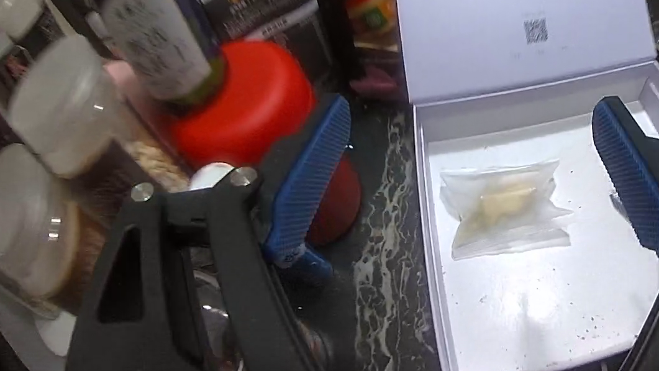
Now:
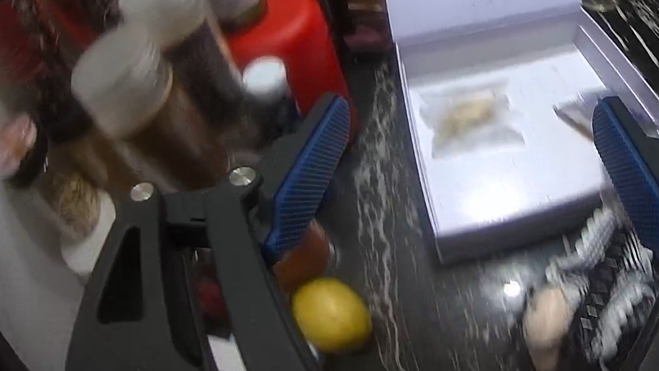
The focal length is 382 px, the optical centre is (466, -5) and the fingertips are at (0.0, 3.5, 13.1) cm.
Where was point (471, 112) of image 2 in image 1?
[507, 201]
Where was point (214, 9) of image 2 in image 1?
[146, 91]
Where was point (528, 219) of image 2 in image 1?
[569, 362]
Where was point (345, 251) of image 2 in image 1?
[339, 357]
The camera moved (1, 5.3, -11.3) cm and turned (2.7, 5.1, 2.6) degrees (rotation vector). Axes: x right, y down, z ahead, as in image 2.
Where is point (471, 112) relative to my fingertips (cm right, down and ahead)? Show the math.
In image 1: (507, 201)
Lens distortion: too large to triangulate
Depth by eye: about 38.1 cm
Right of the camera: about 0.5 cm
Down from the camera: about 12.1 cm
Offset = (right, down, depth) - fingertips = (0.5, 12.1, 38.1) - (0.0, 3.5, 13.1) = (0.5, 8.6, 25.0) cm
Between the fingers? no
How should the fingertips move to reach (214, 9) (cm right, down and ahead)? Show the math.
In image 1: (146, 91)
Lens distortion: too large to triangulate
Depth by eye: about 24.1 cm
Right of the camera: about -18.9 cm
Down from the camera: about 1.0 cm
Offset = (right, down, depth) - fingertips = (-18.9, 1.0, 24.1) - (0.0, 3.5, 13.1) = (-18.9, -2.5, 11.0) cm
Between the fingers? no
